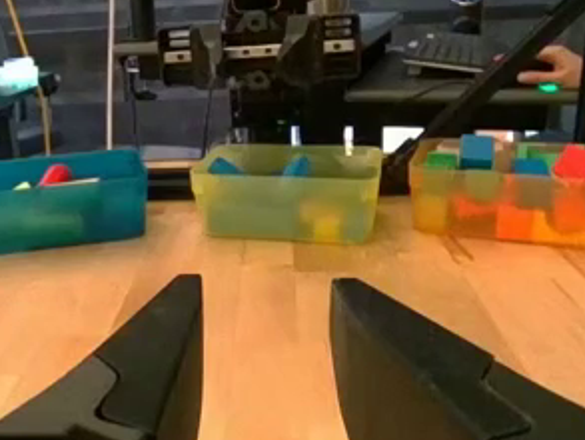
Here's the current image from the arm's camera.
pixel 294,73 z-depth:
56 cm
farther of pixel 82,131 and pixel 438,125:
pixel 82,131
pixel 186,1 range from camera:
293 cm
